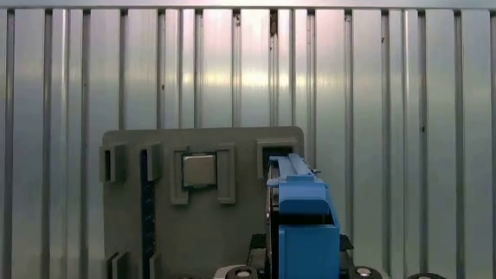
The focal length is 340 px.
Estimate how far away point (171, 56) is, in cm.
36.6
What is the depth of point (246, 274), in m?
0.112
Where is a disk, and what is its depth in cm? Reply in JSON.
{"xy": [303, 243], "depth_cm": 11.8}
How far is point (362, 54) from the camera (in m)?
0.369
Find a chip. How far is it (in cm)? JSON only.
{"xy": [198, 170], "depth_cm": 34.4}
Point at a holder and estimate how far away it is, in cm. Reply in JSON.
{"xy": [225, 252], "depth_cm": 35.2}
